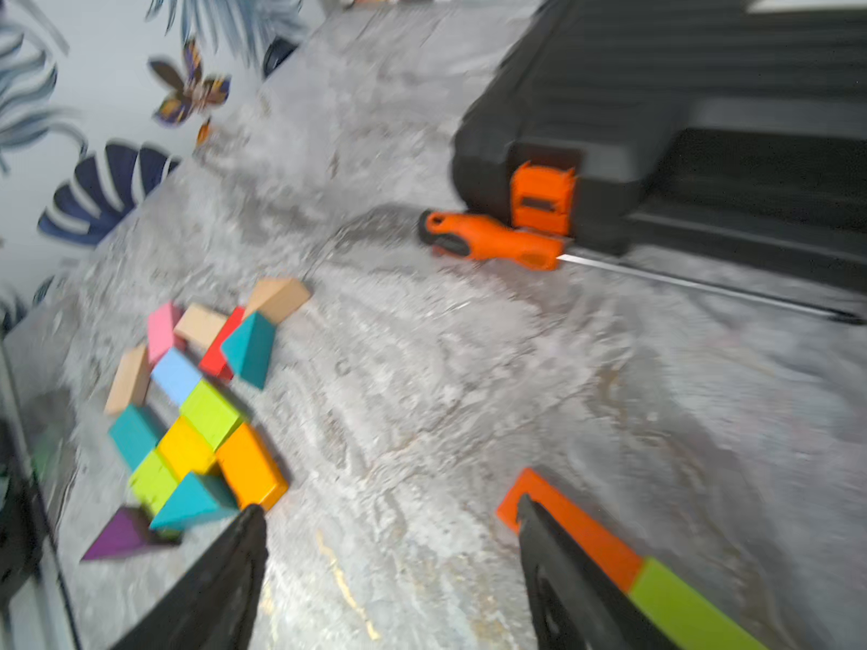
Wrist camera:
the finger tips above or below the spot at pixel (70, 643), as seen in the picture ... above
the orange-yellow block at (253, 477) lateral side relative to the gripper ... left
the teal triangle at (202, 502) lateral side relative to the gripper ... left
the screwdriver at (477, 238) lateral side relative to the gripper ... right
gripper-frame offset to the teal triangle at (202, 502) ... 5.0 in to the left / 4.6 in down / 3.9 in forward
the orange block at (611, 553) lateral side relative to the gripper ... right
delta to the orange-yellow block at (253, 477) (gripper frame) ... 3.8 in to the left / 4.5 in down / 4.5 in forward
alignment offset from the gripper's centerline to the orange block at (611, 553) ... 3.9 in to the right / 3.1 in down
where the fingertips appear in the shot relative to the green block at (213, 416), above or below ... below
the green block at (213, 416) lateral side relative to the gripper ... left
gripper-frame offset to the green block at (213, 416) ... 5.6 in to the left / 4.1 in down / 6.3 in forward
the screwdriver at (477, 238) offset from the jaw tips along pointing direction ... 7.9 in
